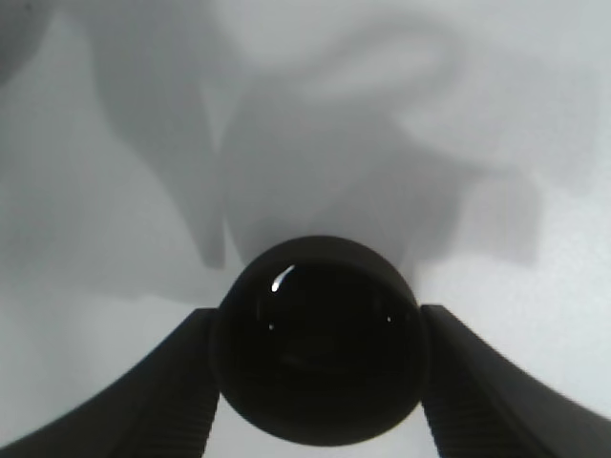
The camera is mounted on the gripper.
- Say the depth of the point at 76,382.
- About 165 mm
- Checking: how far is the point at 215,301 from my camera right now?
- About 150 mm
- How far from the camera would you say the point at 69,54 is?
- About 137 mm
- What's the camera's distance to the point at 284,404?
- About 125 mm
